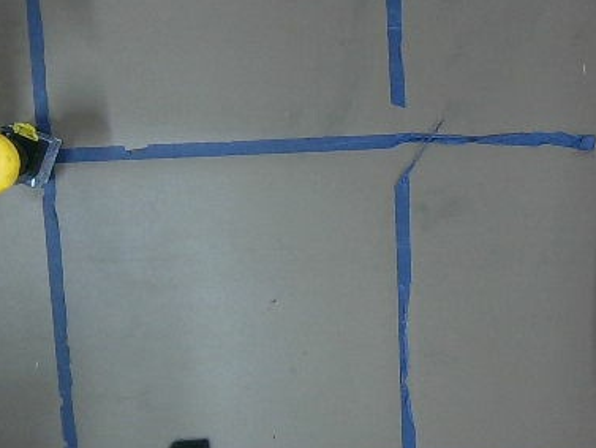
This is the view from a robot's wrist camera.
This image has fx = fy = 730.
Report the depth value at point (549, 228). 49.8cm.
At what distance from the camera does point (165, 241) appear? 52.4cm.
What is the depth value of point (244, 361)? 53.2cm.
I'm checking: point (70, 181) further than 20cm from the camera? Yes.
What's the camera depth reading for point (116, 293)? 53.3cm.
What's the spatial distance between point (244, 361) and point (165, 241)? 10.1cm.
